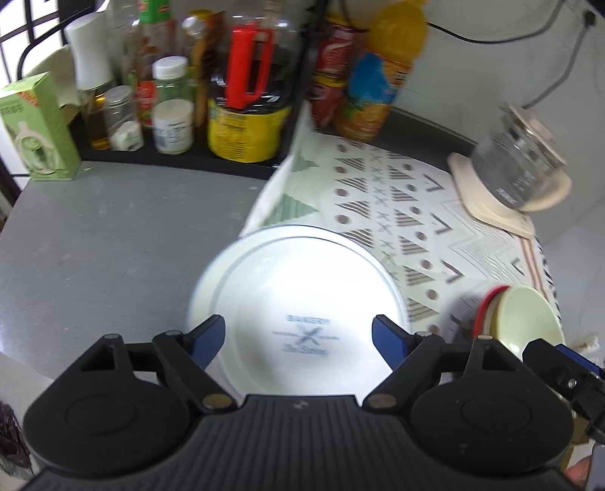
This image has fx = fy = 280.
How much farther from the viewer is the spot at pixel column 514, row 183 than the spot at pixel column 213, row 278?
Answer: Roughly 113 millimetres
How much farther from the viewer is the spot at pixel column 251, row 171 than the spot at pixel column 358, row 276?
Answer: Roughly 66 millimetres
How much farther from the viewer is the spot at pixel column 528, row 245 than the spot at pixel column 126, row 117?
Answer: Roughly 169 millimetres
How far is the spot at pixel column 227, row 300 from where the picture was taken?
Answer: Roughly 243 millimetres
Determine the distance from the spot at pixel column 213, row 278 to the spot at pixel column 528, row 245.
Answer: Roughly 592 millimetres
